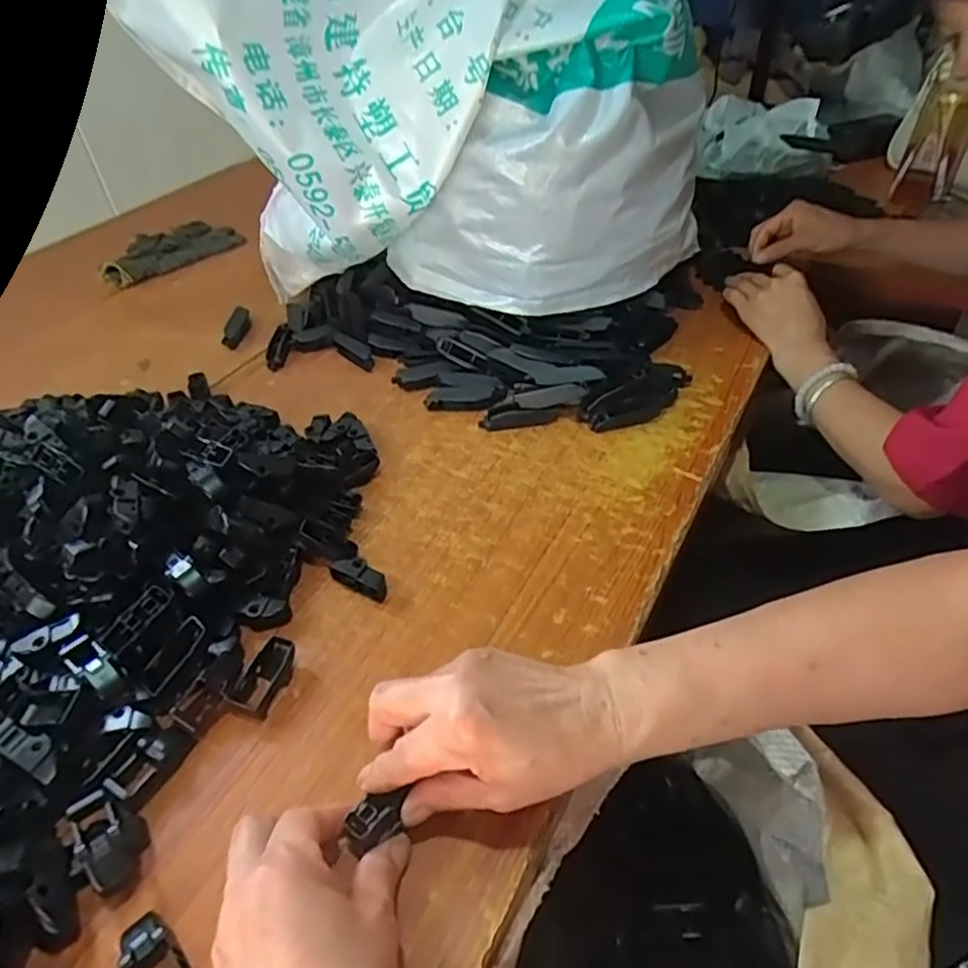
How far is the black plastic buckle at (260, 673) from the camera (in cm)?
43.5
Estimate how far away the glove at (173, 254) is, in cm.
92.0
